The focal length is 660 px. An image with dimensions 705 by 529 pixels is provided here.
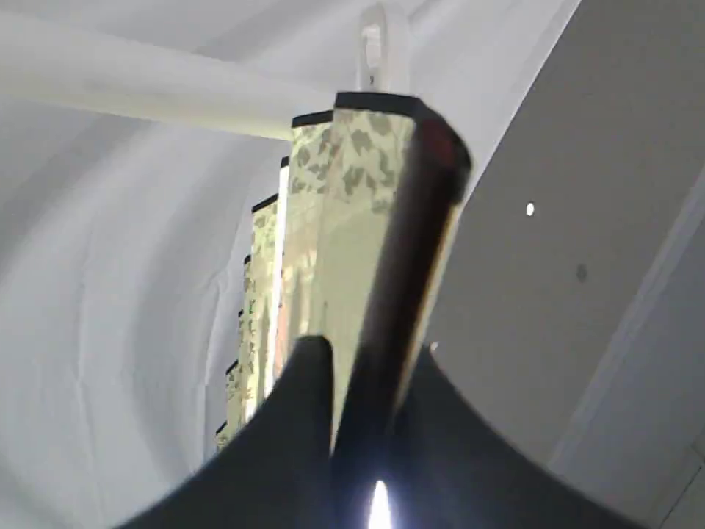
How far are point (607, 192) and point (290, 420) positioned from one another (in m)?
3.138

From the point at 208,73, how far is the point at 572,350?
3.362m

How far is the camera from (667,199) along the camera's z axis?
9.912ft

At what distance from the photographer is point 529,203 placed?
2.979 meters

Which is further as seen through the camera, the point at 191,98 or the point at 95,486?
the point at 95,486

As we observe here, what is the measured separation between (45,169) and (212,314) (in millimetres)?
465

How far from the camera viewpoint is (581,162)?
2904mm

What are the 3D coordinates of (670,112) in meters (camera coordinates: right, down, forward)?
(1.356, -0.648, 2.824)

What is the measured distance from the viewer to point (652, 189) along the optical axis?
9.818 feet

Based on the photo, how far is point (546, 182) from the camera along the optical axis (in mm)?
2938

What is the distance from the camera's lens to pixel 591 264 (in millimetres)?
3151

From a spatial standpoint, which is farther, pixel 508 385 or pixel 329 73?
pixel 508 385

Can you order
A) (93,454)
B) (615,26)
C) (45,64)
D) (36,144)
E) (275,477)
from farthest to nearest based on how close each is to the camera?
1. (615,26)
2. (93,454)
3. (36,144)
4. (45,64)
5. (275,477)

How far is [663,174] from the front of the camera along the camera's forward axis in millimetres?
2961

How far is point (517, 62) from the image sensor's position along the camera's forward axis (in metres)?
1.323

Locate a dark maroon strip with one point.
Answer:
[396, 279]

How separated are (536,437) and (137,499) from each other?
2.389 metres

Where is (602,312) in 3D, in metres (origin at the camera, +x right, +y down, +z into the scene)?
(1.219, 0.232, 3.277)
